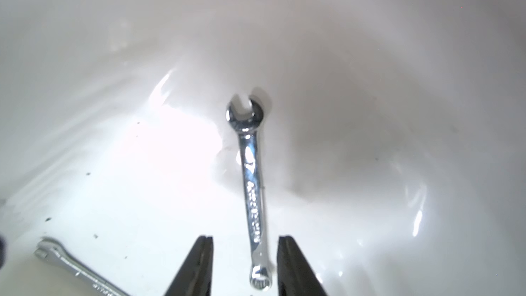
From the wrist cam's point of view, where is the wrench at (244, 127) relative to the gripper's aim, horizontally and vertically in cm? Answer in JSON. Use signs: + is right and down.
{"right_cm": 0.2, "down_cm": -3.9}

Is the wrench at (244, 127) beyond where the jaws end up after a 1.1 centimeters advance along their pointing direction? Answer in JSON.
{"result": true}

